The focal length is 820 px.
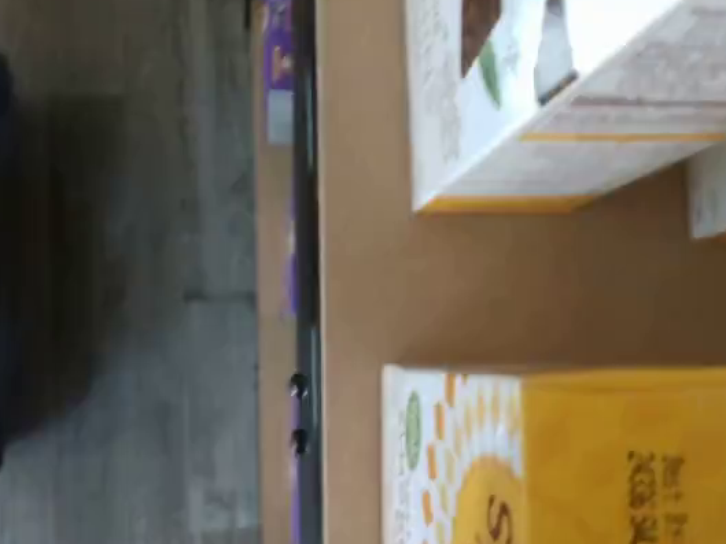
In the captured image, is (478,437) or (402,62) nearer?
(478,437)

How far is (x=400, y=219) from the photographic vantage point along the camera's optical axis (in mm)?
263

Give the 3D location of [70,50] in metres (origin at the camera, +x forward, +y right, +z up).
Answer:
(0.976, -0.342, 0.259)

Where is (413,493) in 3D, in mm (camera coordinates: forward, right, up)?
(199, 12, -54)

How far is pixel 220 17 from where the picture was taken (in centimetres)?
100.9

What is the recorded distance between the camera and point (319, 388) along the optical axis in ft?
0.871

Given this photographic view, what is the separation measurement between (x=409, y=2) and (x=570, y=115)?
0.397 ft

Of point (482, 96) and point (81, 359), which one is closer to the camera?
point (482, 96)

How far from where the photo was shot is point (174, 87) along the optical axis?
991 mm

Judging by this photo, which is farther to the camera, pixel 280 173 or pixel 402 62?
pixel 280 173

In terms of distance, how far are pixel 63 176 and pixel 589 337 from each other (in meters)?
0.818

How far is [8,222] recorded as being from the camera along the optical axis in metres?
0.944

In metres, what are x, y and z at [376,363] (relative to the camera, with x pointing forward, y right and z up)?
(0.257, 0.004, -0.029)

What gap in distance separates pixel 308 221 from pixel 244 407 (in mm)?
708

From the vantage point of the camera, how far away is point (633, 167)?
8.10 inches

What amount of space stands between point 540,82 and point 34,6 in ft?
3.158

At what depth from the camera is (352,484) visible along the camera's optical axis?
253 millimetres

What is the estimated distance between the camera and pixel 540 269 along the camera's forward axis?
0.268 metres

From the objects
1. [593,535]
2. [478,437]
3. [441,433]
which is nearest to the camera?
[593,535]

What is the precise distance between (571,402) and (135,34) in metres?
0.964

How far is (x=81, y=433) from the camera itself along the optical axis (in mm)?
932

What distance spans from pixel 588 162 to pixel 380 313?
0.287 ft

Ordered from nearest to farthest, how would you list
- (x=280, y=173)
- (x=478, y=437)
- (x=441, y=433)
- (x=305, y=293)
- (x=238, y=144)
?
(x=478, y=437)
(x=441, y=433)
(x=305, y=293)
(x=280, y=173)
(x=238, y=144)
